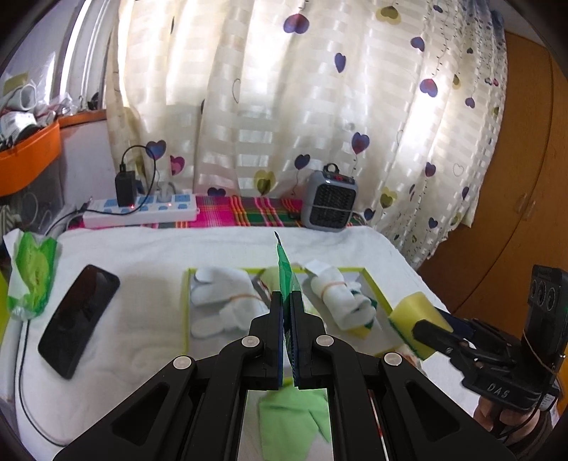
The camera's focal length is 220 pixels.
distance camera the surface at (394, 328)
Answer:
It's about 166 mm away.
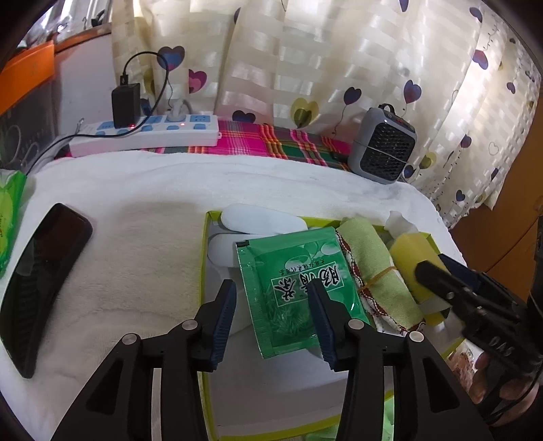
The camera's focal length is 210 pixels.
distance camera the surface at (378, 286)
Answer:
It's about 129 mm away.
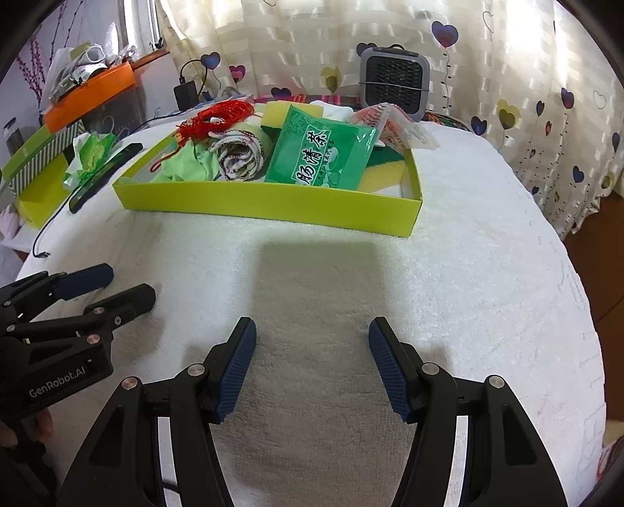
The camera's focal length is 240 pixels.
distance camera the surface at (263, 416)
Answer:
It's about 94 mm away.
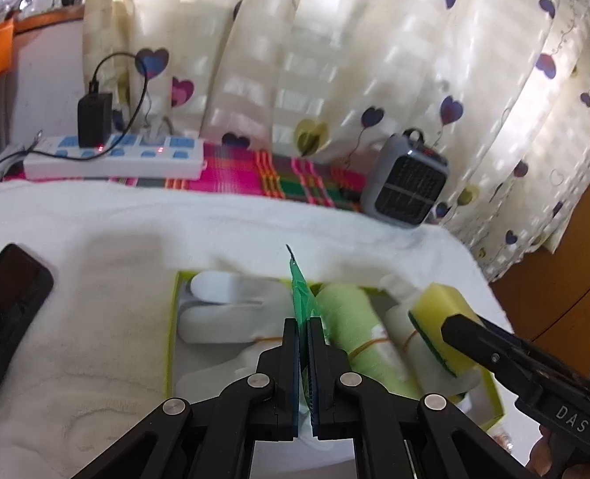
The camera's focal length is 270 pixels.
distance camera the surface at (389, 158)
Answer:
It's about 338 mm away.
